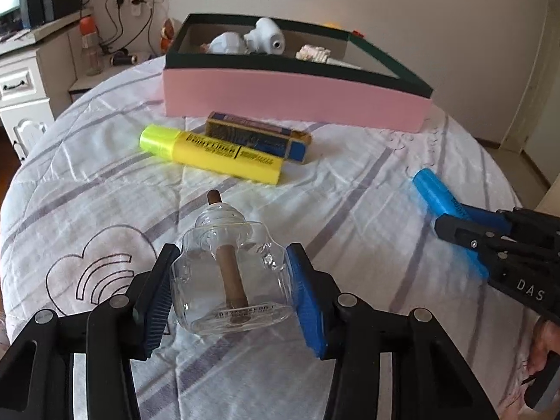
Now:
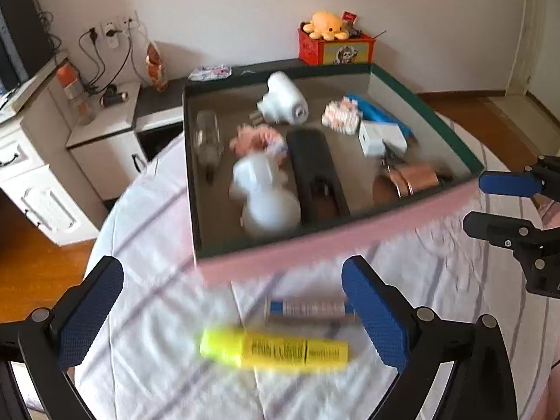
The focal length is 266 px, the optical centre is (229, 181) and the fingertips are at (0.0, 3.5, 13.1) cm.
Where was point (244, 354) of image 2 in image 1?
[177, 143]
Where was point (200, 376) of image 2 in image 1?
[130, 165]
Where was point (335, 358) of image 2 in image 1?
[267, 164]
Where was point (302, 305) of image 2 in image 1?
[242, 119]
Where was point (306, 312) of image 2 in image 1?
[244, 123]
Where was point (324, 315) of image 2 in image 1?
[261, 129]
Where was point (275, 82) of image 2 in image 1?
[261, 22]
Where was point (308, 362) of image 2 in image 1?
[238, 159]
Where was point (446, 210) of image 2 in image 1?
[397, 123]
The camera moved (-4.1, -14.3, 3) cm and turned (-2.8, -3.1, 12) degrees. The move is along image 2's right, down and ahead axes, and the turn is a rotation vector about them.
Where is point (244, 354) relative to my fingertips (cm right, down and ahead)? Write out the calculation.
Match in image 1: (177, 143)
Lens distortion: too large to triangulate
Depth ≈ 14.7 cm
Right of the camera ≈ 1.0 cm
Down from the camera ≈ 11.3 cm
Offset = (right, down, depth) - fingertips = (1.0, 11.3, 14.7) - (0.0, 3.5, 13.1) = (1.0, 7.8, 1.6) cm
If I closed now, would that point be between the fingertips? no
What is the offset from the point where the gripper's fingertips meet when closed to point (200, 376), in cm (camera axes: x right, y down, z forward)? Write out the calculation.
Match in image 1: (130, 165)
Lens distortion: too large to triangulate
Depth ≈ 14.8 cm
Right of the camera ≈ -2.0 cm
Down from the camera ≈ 13.6 cm
Offset = (right, down, depth) - fingertips = (-2.0, 13.6, 14.8) - (0.0, 3.5, 13.1) = (-2.0, 10.1, 1.7) cm
If I closed now, would that point be between the fingertips? no
